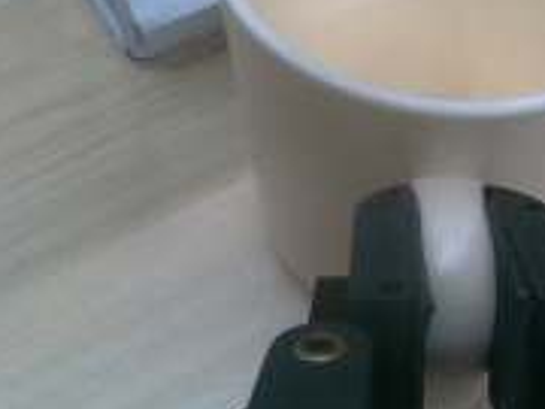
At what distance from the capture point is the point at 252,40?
98 millimetres

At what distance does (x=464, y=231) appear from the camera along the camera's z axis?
0.090m

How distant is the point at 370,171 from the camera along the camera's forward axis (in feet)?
0.348

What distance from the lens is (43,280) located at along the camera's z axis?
0.185 m

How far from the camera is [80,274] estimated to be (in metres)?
0.185

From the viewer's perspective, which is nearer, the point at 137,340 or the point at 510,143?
the point at 510,143

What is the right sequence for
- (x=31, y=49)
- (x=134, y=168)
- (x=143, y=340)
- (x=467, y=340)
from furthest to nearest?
(x=31, y=49) > (x=134, y=168) > (x=143, y=340) > (x=467, y=340)

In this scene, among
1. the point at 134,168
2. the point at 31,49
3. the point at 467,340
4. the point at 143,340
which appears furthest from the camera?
the point at 31,49

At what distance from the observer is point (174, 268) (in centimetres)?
18.4

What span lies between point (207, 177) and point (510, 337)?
129 millimetres

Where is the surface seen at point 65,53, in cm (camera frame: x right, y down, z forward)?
(-6.5, -4.9, 22.5)

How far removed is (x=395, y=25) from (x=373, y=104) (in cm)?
10.3

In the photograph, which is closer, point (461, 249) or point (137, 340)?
point (461, 249)

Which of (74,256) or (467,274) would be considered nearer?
(467,274)

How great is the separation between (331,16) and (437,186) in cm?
9.0

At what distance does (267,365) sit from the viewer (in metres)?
0.070

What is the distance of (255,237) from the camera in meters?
0.186

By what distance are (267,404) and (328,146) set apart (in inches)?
2.00

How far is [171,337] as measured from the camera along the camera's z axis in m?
0.174

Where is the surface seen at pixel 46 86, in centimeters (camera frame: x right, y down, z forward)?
(-6.9, -3.7, 21.9)

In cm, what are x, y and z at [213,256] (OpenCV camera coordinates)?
(-1.5, 1.4, 18.4)
